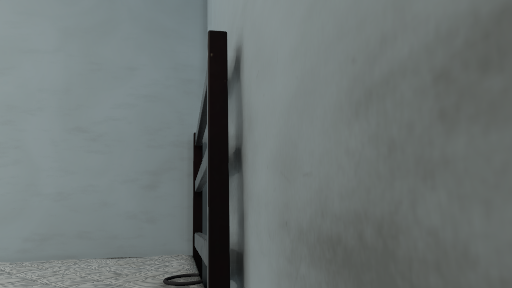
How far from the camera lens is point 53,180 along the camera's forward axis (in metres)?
1.594

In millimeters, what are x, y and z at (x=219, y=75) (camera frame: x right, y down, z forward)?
(-74, -138, 769)

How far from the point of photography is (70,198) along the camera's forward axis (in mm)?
1592

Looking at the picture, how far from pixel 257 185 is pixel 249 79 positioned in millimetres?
197

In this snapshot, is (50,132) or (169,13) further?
(169,13)

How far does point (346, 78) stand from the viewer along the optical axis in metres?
0.276

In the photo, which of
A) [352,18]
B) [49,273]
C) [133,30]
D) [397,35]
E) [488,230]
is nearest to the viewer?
[488,230]

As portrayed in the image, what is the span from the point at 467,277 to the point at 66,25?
1932 mm

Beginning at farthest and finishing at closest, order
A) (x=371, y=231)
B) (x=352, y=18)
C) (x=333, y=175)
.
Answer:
(x=333, y=175)
(x=352, y=18)
(x=371, y=231)

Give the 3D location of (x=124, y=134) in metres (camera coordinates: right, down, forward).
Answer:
(-0.581, -0.042, 1.686)

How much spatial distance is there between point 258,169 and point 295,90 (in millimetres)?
213

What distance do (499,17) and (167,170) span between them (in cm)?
162.9

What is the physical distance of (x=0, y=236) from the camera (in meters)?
1.516

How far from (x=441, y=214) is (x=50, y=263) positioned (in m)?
1.474

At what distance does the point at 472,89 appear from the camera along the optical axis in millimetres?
156

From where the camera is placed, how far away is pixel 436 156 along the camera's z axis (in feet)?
0.582

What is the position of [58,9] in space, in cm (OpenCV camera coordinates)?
(-90.1, -61.3, 174.1)

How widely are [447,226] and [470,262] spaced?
18 mm

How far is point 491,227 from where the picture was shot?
14.5 cm

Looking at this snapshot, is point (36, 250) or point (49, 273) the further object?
point (36, 250)

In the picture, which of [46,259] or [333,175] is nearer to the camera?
[333,175]

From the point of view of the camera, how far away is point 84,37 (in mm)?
1738

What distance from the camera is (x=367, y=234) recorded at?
0.242 m
